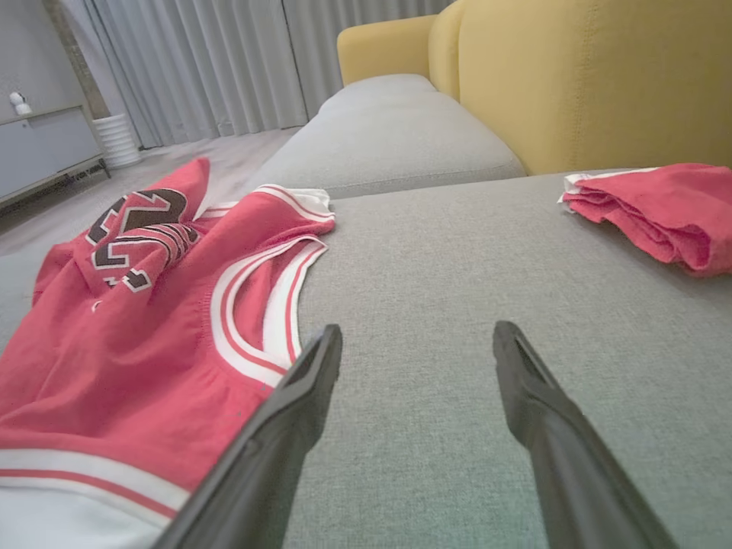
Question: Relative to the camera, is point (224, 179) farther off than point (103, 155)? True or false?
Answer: False.

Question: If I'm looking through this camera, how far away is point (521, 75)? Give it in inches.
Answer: 28.7

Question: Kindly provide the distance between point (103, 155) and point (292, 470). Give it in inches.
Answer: 146.9

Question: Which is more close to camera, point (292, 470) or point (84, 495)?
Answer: point (292, 470)

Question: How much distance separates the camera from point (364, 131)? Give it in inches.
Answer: 36.5

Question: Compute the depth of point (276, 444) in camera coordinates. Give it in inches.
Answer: 2.9

